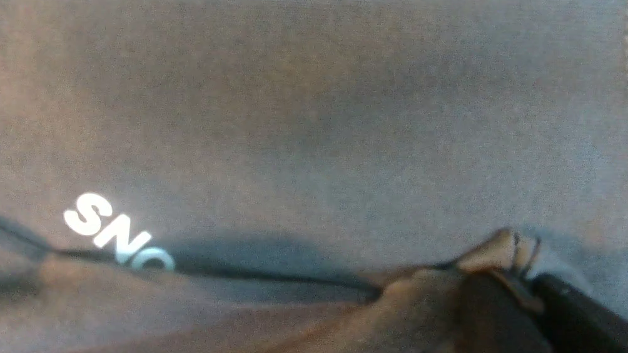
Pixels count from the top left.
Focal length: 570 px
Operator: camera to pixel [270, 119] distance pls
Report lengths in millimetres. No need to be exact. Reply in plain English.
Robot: From where the picture was taken, pixel [270, 119] is about 103mm away.
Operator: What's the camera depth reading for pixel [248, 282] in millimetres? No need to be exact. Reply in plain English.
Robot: Pixel [248, 282] appears at a camera distance of 111mm.
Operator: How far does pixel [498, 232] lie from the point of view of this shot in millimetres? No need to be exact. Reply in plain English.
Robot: Relative to the camera, pixel [498, 232] sits at a depth of 114mm.
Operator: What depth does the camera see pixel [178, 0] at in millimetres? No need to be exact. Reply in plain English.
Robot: Along the camera's viewing axis, pixel [178, 0] is 94mm out.
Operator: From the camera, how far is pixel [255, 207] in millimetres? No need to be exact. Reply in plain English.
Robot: In this image, the depth of pixel [255, 207] is roughly 106mm.
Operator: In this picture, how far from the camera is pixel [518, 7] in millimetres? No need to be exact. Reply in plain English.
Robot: Measured from the camera, pixel [518, 7] is 100mm away.
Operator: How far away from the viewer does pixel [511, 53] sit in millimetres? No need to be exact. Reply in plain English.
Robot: In this image, the depth of pixel [511, 53] is roughly 102mm.
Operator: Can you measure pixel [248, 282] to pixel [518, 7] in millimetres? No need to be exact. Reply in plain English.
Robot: The actual distance between pixel [248, 282] and pixel [518, 7] is close to 71mm.
